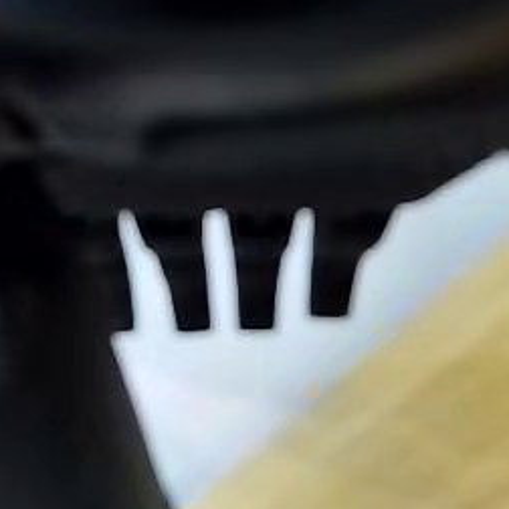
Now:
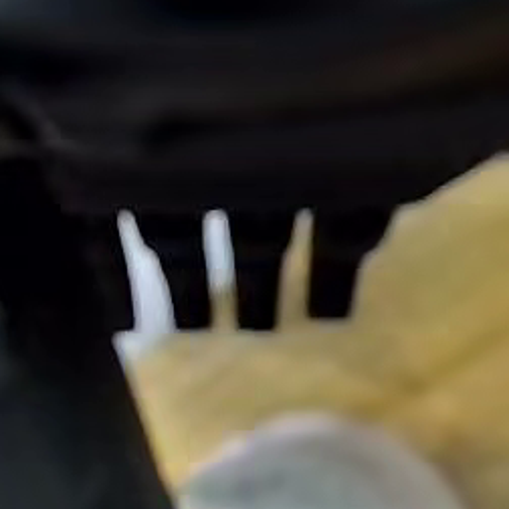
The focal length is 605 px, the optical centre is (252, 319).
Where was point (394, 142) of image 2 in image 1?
on the gripper
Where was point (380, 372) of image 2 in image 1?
[498, 385]
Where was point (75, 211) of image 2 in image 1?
on the gripper
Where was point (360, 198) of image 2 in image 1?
on the gripper
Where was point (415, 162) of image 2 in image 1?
on the gripper
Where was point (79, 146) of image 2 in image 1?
on the gripper
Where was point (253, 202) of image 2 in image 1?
on the gripper
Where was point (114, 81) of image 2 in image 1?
on the gripper
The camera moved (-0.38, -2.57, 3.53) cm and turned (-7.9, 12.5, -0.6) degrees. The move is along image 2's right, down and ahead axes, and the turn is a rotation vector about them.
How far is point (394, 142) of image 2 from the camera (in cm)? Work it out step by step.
In image 1: it moves with the camera, so can't triangulate
Depth by eye ≈ 6.1 cm
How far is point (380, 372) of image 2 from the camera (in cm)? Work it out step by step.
In image 1: (498, 385)
Lens distortion: small
Without the rotation = (498, 385) rotated by (7.9, -12.5, 0.6) degrees = (353, 301)
Disparity in y = 301 - 372 = -71 px
Pixels from centre = 301 - 319 = -18 px
Depth = (focal length * move down - pixels from centre * move ahead) / disparity = (605 * (-2.57) - (-18) * 3.53) / (-71) = (-1554.85 - (-63.54)) / (-71) = -1491.31 / (-71) = 21.0 cm
